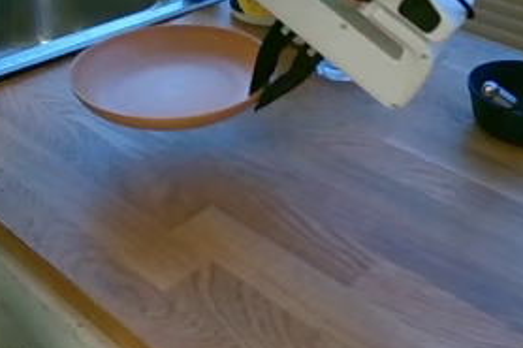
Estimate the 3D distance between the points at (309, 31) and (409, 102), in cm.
9.4
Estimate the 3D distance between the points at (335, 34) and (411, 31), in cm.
6.4
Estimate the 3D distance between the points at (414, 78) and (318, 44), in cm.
8.0
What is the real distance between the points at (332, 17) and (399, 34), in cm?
5.4
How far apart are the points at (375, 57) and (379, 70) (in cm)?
1.1
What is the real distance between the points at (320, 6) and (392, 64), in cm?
7.0
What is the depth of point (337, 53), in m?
0.580
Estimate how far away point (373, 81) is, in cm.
57.7
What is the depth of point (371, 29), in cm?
55.8
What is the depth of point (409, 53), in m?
0.549
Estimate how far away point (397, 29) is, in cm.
53.3
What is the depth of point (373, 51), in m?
0.564
